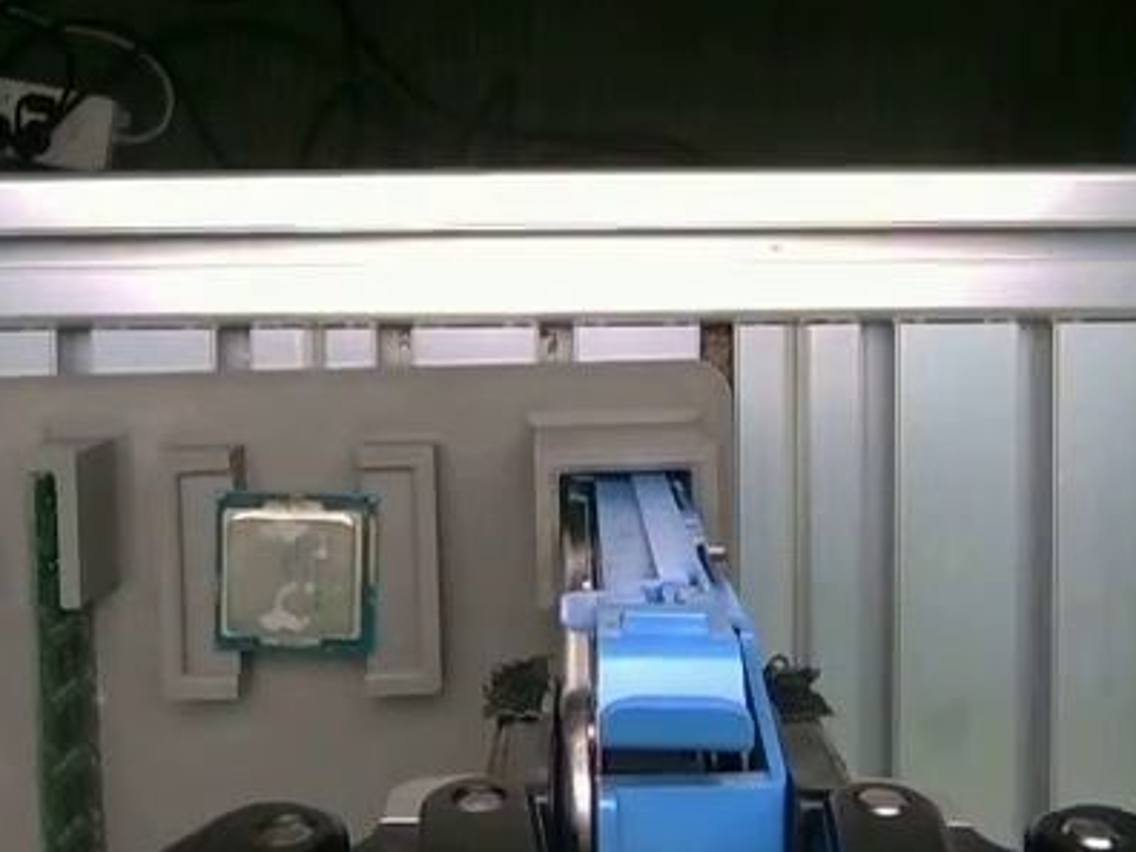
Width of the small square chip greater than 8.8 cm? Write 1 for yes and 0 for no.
0
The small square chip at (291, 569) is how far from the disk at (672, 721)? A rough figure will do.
16 cm.
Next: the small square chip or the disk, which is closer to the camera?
The disk.
